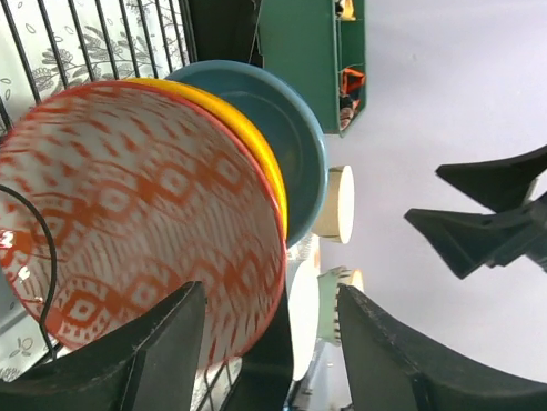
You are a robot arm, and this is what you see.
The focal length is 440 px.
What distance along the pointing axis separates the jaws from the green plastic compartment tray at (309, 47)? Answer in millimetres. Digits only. 347
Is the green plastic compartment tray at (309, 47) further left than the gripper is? nope
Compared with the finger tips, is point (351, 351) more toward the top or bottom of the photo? bottom
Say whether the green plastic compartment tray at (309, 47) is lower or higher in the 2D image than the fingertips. higher
